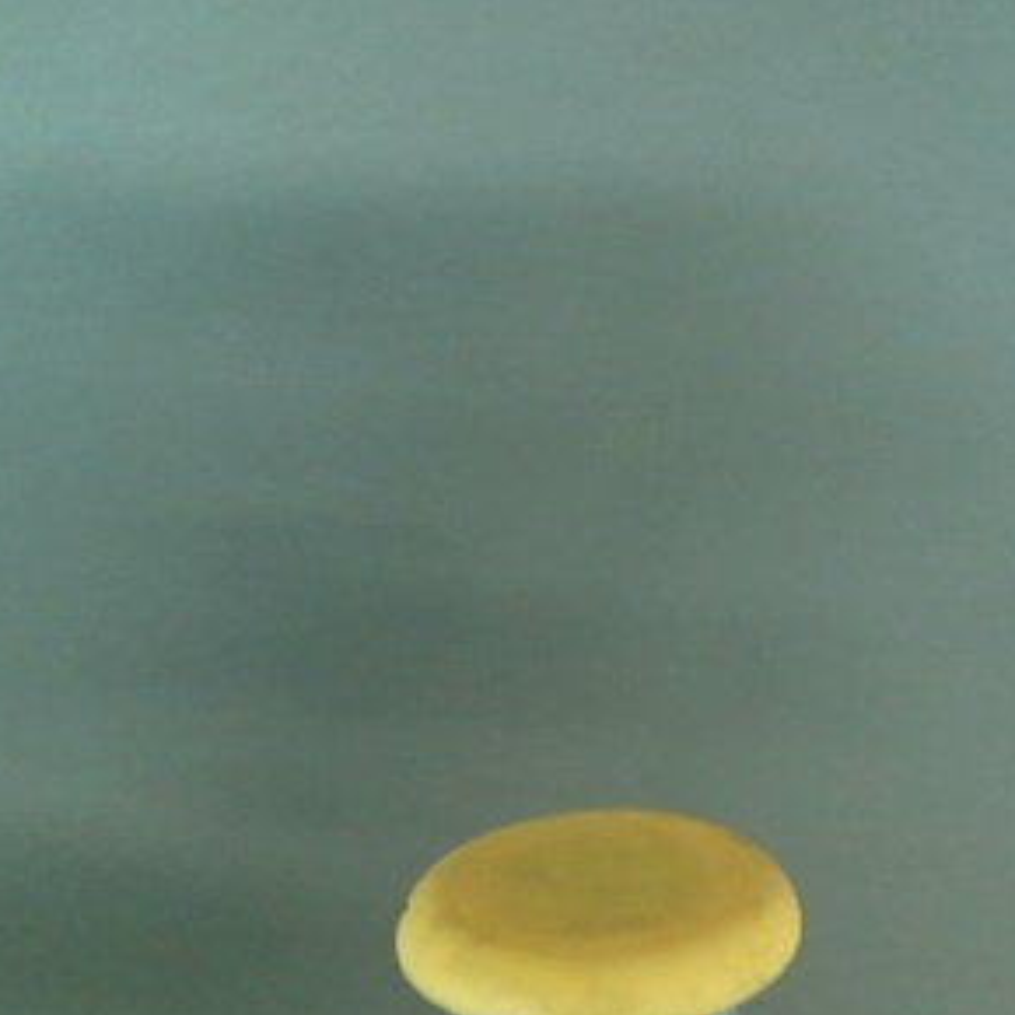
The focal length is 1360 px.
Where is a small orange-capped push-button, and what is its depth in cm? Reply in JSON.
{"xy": [582, 929], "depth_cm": 13.9}
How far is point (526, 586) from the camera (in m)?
0.342
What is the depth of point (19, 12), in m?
0.315
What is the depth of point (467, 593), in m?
0.345
